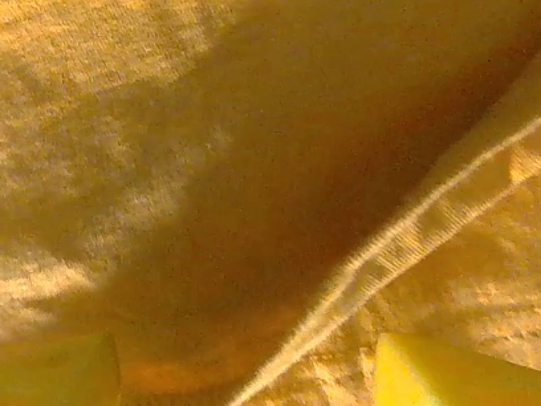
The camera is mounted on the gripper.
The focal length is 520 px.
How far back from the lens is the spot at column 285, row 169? 10.1 cm.
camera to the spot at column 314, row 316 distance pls 10.8 cm.
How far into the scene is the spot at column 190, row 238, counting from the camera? 10.4 cm.
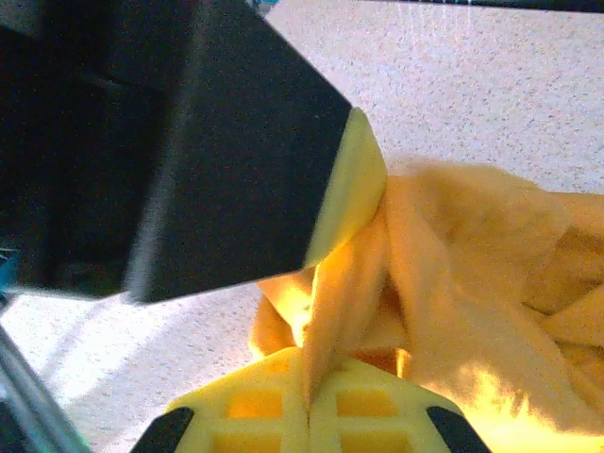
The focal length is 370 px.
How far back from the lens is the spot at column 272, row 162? 6.7 cm.
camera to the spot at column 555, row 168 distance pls 35.4 cm.
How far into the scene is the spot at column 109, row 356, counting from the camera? 41.1 cm.
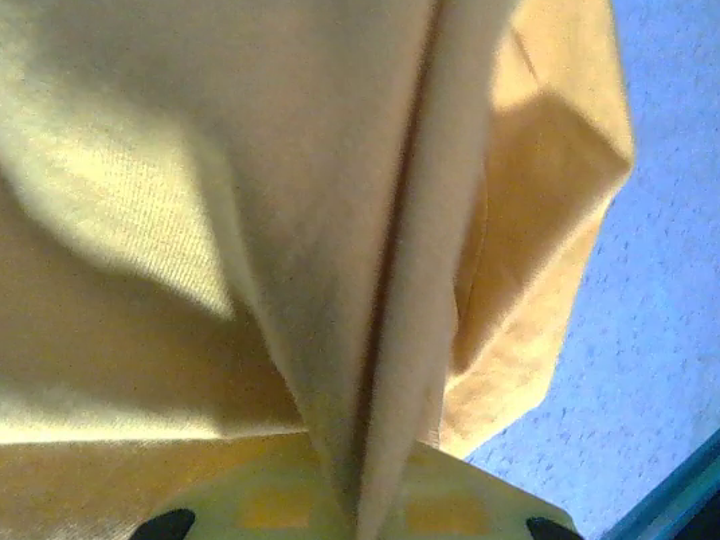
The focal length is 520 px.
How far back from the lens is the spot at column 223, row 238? 11.8 cm.
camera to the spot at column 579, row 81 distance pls 15.7 cm.
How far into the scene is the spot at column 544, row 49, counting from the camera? 15.6 cm.
